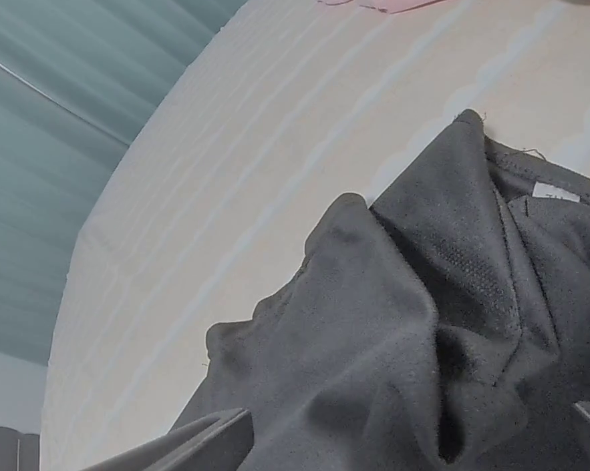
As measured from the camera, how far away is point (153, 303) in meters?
0.381

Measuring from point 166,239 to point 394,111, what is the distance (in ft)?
1.051

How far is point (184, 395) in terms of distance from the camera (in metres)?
0.262

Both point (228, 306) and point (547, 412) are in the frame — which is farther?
point (228, 306)

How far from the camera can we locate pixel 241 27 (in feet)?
2.588

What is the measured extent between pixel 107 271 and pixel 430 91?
25.48 inches

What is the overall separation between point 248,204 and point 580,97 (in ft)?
0.822

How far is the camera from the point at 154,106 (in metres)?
1.479

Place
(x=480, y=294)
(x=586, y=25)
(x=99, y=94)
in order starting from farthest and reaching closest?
(x=99, y=94) > (x=586, y=25) > (x=480, y=294)

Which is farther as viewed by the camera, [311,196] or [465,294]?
[311,196]

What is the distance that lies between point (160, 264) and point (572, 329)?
0.412 m

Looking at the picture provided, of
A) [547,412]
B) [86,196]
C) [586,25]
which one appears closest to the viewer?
[547,412]

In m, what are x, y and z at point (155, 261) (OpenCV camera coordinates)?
(-0.173, 0.031, 0.434)

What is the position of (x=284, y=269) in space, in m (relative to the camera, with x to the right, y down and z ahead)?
(-0.007, 0.022, 0.225)

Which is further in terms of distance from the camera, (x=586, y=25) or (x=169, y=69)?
(x=169, y=69)

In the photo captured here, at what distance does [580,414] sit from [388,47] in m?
0.280

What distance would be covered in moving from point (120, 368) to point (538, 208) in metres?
0.451

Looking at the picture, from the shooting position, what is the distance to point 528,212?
4.46 inches

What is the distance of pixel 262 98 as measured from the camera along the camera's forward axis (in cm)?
39.8

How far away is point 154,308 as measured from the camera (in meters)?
0.373

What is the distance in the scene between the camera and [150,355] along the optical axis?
339 millimetres

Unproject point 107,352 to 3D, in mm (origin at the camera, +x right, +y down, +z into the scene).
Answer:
(-265, 155, 462)

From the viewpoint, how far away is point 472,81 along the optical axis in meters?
0.174
